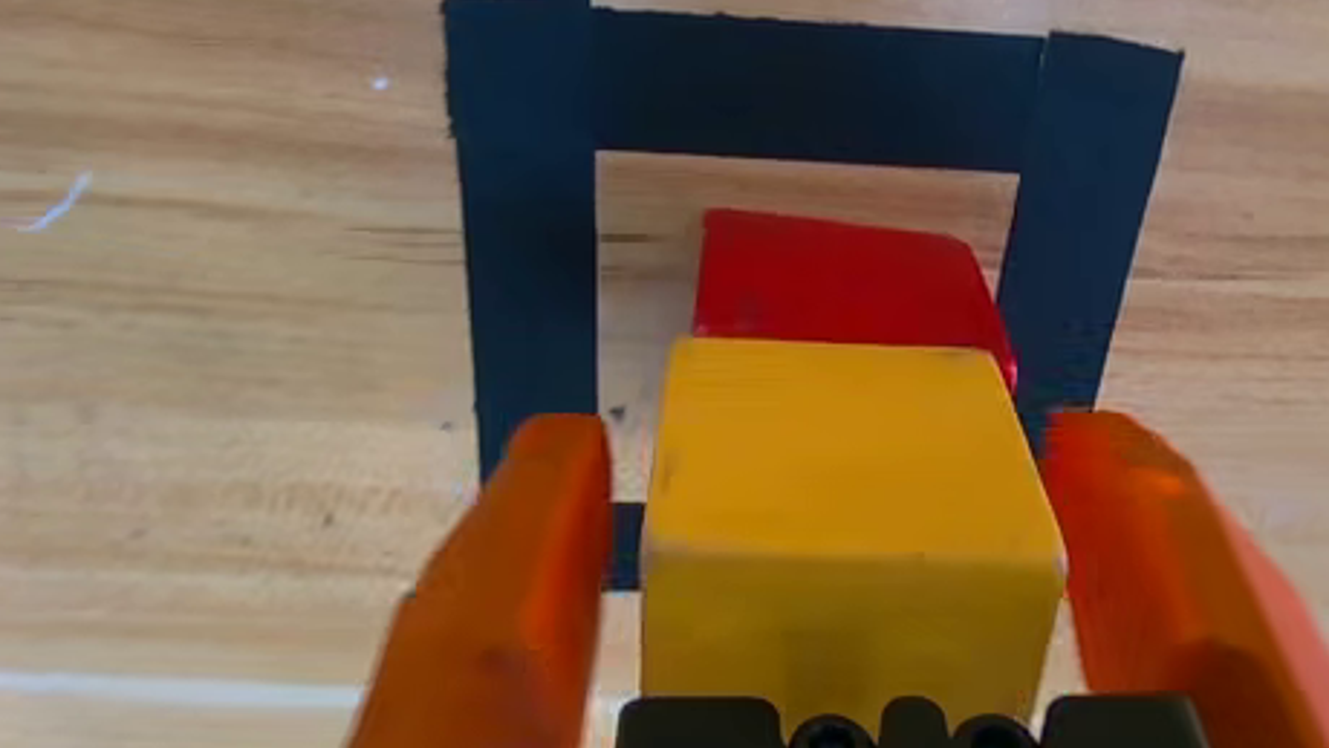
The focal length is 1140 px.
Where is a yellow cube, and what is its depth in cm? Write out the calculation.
Location: (853, 541)
Opposite edges: (647, 530), (1062, 549)
Apparent size = √((1062 − 647)² + (549 − 530)²) = 415 px
Real size ≈ 3.7 cm
Depth = focal length × real size / apparent size = 1140 × 3.7 / 415 = 10.2 cm
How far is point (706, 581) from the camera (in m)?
0.101
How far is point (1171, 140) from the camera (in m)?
0.165
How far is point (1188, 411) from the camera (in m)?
0.189
